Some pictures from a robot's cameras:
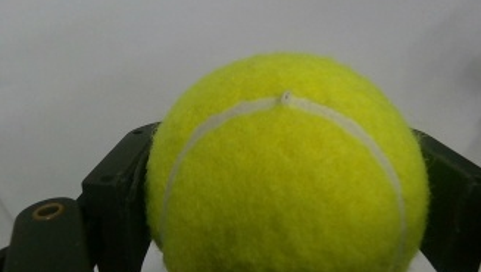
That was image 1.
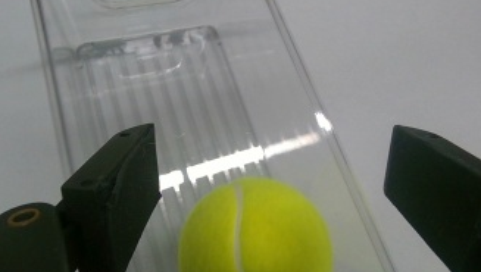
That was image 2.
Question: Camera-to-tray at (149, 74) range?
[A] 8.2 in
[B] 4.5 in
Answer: [A]

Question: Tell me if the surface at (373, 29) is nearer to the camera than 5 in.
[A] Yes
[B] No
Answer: [B]

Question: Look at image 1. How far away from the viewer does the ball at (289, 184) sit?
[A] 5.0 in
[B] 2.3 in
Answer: [B]

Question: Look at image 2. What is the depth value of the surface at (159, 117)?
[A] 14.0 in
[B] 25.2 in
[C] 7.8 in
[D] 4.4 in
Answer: [C]

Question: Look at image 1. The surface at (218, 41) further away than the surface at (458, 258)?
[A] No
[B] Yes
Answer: [B]

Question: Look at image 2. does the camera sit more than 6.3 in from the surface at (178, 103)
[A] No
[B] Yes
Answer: [B]

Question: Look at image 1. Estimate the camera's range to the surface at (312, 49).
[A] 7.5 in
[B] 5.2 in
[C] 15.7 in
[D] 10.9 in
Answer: [D]

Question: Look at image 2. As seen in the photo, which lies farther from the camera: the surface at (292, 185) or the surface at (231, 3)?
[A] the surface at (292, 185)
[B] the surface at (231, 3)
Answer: [B]

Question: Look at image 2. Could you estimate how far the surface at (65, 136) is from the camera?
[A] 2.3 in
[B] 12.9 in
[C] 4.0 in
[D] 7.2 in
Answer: [D]

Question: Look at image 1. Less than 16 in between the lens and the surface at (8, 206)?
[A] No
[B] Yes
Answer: [B]

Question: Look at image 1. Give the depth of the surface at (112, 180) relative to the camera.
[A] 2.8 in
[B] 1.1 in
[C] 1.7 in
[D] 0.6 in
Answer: [A]

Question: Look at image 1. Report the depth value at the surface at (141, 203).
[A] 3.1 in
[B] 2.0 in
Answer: [A]

